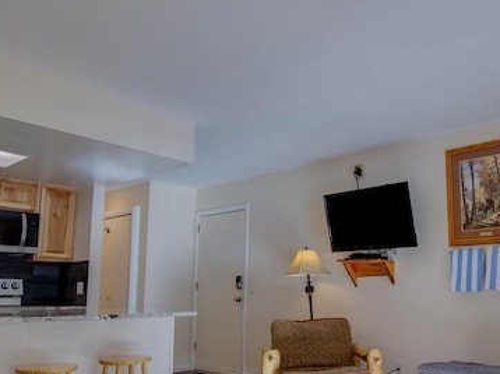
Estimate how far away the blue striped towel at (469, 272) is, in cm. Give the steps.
Opposite edges: (467, 247), (467, 292)
True size ≈ 35.7 cm
Size in the image = 292 - 247 = 45 px
Focal length ≈ 460 px
Distance from the camera = focal length * true size / size in the image = 460 * 35.7 / 45 = 364.9 cm
